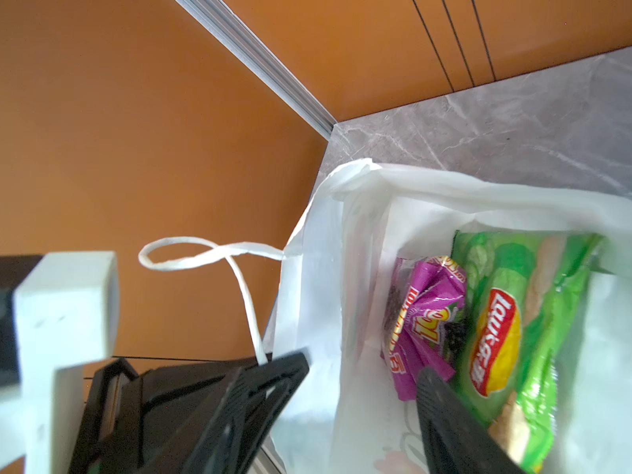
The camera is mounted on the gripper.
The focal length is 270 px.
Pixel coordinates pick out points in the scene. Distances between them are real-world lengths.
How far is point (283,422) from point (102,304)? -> Around 0.128 m
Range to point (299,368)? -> Around 0.158 m
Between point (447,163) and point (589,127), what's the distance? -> Around 0.178 m
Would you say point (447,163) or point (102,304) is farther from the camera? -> Point (447,163)
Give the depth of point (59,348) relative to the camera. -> Around 0.086 m
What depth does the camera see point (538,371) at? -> Around 0.159 m
